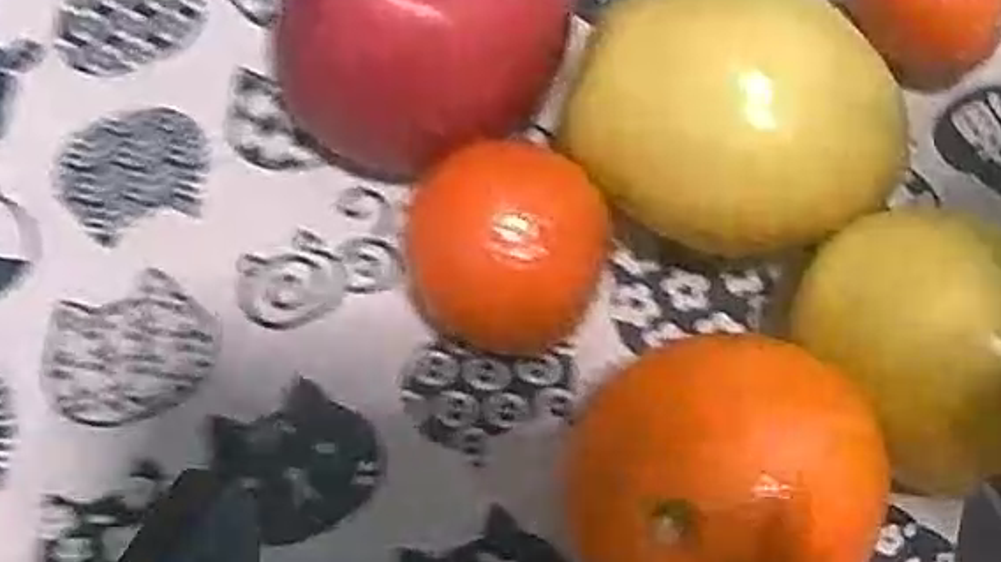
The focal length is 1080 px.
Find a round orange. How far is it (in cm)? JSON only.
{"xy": [732, 480], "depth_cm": 18.7}
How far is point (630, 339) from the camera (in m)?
0.259
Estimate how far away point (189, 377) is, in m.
0.237
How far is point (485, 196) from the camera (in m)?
0.226
